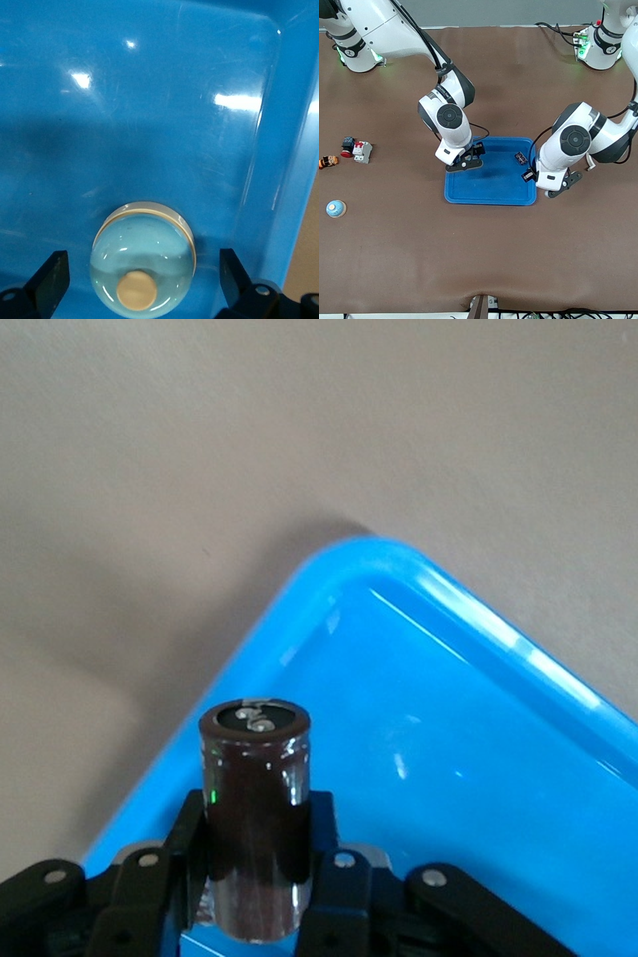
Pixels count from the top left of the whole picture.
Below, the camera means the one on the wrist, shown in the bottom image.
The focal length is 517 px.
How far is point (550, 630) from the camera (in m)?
0.244
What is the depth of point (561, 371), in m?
0.212
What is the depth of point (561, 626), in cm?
24.3
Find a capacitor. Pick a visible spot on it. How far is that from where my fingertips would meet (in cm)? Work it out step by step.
Where the fingertips would meet: at (258, 838), depth ≈ 16.4 cm
Capacitor: at (254, 811), depth ≈ 13.4 cm
Ahead = object depth - fingertip depth = 13.4 - 16.4 = -3.0 cm
Right of the fingertips ≈ 0.1 cm
Down from the fingertips ≈ -1.9 cm
Total distance = sqrt(ahead^2 + right^2 + down^2) = sqrt((-3.0)^2 + 0.1^2 + (-1.9)^2) = 3.6 cm
